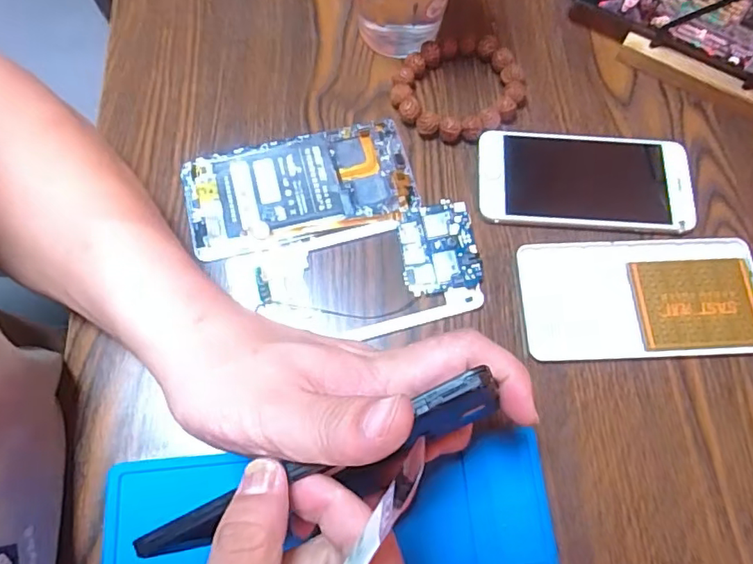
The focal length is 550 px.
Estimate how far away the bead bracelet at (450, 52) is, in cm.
37.4
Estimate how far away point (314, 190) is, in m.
0.347
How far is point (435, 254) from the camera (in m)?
0.335
